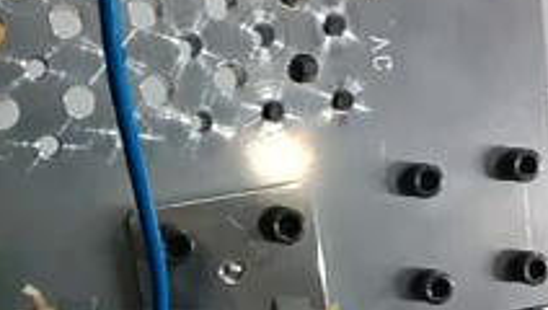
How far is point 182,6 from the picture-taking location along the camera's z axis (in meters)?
0.20

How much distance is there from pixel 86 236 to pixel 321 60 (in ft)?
0.26

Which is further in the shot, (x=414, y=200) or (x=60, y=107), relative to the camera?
(x=414, y=200)

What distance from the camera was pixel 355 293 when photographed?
22.1 cm

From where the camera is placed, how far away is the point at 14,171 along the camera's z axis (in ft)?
0.63

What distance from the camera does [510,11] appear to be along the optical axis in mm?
232

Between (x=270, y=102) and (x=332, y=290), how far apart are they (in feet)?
0.18

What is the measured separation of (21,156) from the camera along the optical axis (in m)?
0.19

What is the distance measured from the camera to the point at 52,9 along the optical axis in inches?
7.65

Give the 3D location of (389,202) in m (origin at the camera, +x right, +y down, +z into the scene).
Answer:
(0.032, 0.014, 0.223)

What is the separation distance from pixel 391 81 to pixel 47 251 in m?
0.10

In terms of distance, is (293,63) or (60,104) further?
(293,63)

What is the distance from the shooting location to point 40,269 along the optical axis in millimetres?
195

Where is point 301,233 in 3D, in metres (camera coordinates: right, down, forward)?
(0.007, 0.021, 0.205)

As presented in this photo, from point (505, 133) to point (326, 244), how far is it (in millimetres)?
60

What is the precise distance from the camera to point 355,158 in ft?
0.72

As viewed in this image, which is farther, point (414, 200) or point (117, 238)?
point (414, 200)

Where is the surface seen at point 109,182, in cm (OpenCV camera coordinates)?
(-4.3, 0.7, 20.0)

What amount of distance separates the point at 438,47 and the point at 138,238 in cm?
9.8

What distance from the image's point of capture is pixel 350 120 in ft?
0.72
